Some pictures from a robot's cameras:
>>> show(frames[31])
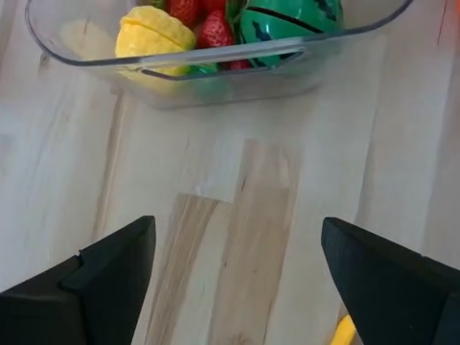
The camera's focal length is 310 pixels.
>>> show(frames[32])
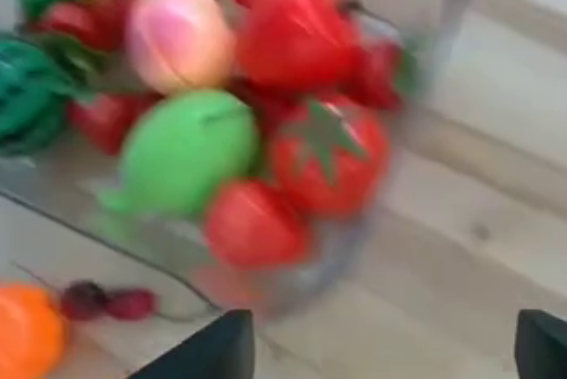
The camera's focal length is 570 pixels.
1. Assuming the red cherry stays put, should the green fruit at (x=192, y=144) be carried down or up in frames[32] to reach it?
Down
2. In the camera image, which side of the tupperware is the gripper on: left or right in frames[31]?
Right
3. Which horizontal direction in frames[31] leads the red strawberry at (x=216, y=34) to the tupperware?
Left
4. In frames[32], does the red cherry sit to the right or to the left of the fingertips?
Left
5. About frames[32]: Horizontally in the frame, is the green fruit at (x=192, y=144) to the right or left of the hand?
Left
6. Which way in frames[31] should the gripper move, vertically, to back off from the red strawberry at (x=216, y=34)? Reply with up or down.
Down
